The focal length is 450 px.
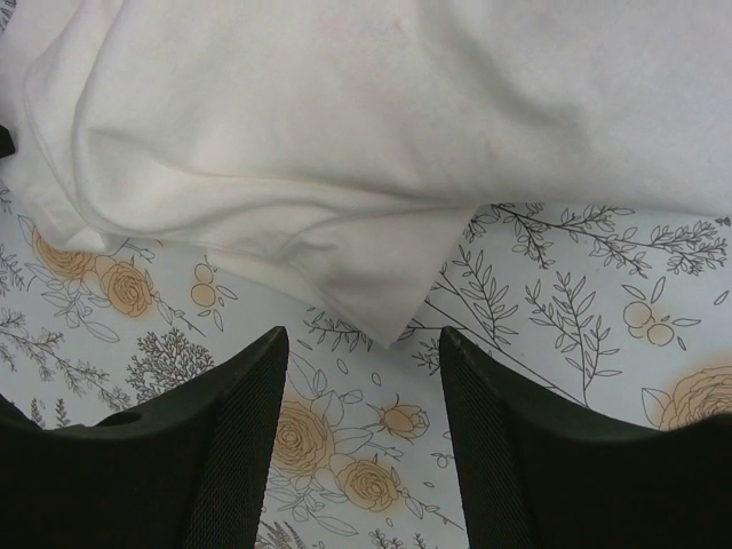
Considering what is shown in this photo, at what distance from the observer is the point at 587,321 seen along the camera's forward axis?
161 millimetres

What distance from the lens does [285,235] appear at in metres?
0.163

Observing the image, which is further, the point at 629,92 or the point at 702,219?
the point at 702,219

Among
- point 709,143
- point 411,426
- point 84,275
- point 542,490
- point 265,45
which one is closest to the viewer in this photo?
point 542,490

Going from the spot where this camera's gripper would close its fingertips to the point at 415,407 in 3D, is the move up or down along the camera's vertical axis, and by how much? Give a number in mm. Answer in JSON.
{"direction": "down", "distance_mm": 34}

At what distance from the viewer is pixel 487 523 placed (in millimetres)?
91

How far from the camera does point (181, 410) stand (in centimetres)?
8.0

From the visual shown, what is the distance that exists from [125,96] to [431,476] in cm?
18.4

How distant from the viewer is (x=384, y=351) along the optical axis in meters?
0.186

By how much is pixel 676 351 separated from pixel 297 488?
6.73 inches

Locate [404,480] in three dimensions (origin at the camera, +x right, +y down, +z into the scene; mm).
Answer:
(17, 89, 198)

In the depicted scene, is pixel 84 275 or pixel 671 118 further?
pixel 84 275

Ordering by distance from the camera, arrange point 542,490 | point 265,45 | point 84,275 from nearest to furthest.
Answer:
1. point 542,490
2. point 265,45
3. point 84,275

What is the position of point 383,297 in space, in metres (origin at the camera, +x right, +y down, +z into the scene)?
(0.007, 0.007, 0.179)

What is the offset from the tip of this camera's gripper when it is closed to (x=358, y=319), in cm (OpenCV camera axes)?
(-0.2, -0.3, 3.4)

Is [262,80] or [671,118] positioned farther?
[262,80]

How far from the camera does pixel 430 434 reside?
0.620ft

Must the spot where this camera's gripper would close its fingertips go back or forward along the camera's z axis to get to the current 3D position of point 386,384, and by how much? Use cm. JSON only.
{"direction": "forward", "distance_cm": 4.0}

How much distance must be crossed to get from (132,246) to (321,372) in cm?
10.6

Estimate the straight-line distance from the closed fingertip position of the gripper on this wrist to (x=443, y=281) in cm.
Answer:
4.2

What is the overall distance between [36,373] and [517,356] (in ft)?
0.828

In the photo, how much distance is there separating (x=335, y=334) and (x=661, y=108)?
0.441 feet

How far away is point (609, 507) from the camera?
0.169ft

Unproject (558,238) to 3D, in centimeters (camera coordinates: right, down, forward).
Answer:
(6.8, -1.4, 15.7)

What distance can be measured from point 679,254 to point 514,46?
9.3cm

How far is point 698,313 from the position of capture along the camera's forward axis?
151 mm

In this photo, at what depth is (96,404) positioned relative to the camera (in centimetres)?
23.8
